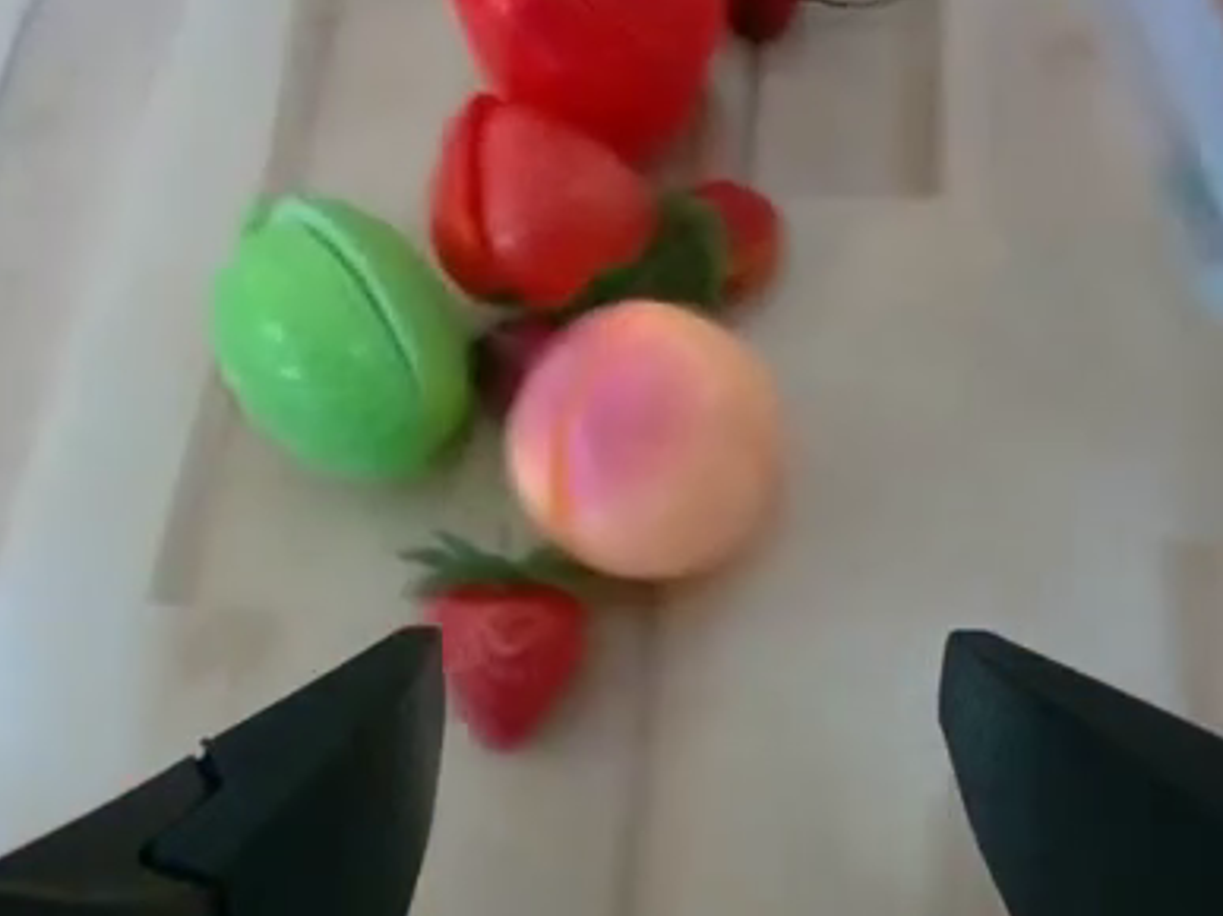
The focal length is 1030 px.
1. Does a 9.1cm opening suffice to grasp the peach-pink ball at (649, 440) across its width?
Yes.
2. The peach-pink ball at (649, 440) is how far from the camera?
Looking through the camera, the peach-pink ball at (649, 440) is about 18.6cm away.
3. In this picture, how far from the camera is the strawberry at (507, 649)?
The depth of the strawberry at (507, 649) is 20.0cm.
